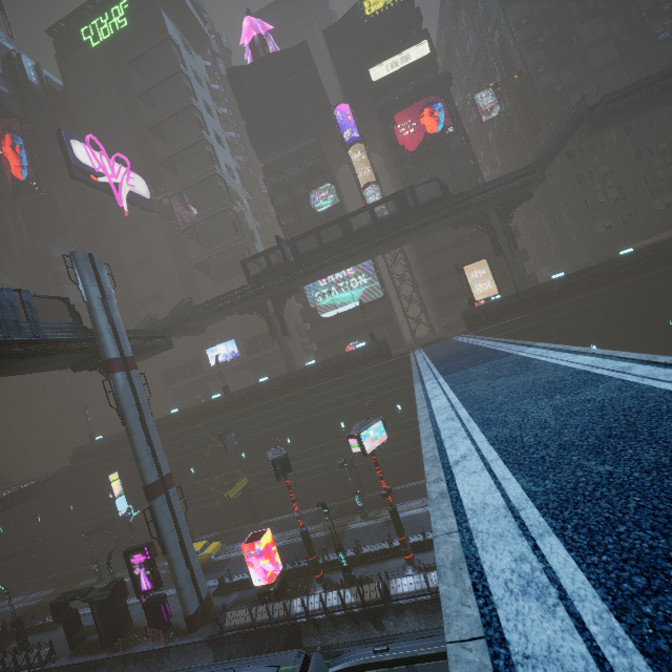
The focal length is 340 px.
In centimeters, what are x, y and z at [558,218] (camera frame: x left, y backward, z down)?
(-2805, -4244, -1479)

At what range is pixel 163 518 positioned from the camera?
22.8 meters

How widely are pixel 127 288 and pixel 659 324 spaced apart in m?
76.6

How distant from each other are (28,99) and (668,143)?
318ft

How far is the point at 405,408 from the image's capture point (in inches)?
1297

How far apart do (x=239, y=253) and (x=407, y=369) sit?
112 feet

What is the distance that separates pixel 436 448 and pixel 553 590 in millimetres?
3495

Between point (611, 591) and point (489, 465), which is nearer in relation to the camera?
point (611, 591)

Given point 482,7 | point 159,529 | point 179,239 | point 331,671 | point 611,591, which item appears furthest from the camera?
point 179,239

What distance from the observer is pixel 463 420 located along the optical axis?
7.09 m

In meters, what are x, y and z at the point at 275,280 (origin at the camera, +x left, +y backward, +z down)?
(6.48, -36.06, -5.92)

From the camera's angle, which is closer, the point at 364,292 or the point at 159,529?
the point at 159,529

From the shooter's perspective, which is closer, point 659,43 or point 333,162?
point 659,43

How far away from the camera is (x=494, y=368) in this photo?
1130 cm

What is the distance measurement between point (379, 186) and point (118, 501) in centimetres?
4922

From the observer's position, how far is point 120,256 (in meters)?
60.5

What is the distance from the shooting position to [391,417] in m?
33.2

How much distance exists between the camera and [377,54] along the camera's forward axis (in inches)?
1694

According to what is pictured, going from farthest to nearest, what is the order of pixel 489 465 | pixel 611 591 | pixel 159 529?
pixel 159 529 → pixel 489 465 → pixel 611 591

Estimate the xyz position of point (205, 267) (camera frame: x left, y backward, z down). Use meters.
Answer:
(21.12, -54.28, -11.11)

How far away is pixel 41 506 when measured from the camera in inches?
1666

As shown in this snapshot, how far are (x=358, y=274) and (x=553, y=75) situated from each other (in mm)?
31321

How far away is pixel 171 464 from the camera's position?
38281mm
